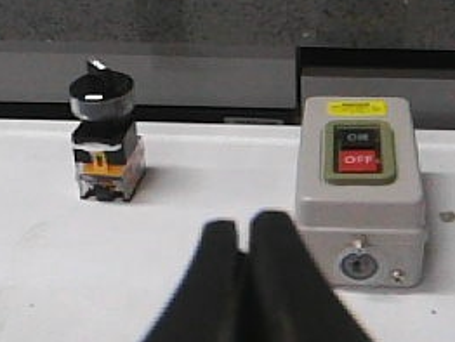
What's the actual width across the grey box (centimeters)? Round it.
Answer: roughly 6 cm
